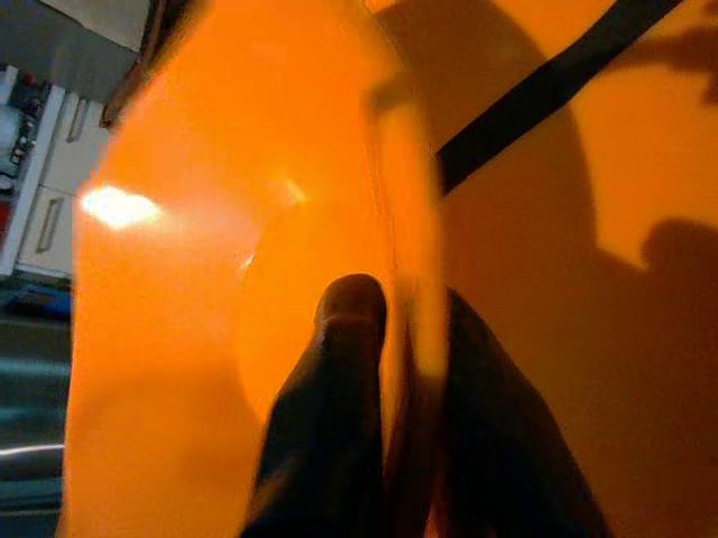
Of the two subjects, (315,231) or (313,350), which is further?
(315,231)

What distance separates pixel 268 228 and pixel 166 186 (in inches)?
1.87

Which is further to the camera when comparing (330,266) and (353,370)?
(330,266)

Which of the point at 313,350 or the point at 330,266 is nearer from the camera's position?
the point at 313,350

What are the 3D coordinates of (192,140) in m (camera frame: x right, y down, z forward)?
(-0.063, -0.047, 0.173)

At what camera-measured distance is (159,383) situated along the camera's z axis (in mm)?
201

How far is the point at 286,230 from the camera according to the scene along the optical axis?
0.17 m

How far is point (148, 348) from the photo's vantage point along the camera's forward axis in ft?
0.67

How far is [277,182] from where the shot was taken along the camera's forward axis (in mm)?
167

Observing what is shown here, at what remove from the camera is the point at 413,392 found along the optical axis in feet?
0.21

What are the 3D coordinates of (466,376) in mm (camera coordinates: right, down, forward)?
(15, 16, 64)

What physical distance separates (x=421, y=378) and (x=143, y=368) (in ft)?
0.58

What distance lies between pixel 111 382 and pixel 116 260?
2.13 inches

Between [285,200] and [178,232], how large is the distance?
5.4 cm

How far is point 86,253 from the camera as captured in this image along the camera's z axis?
8.01 inches

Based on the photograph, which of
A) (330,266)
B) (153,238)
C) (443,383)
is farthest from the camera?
(153,238)

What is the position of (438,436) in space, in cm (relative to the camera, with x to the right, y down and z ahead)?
(1.1, 2.4, 6.2)

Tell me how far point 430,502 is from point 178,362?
0.545ft

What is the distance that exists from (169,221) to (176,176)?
0.02m

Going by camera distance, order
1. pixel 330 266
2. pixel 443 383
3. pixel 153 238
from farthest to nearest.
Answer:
pixel 153 238
pixel 330 266
pixel 443 383

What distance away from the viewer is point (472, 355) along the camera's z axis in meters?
0.07

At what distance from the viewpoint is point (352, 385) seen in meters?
0.06

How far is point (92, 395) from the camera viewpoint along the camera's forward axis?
7.84 inches
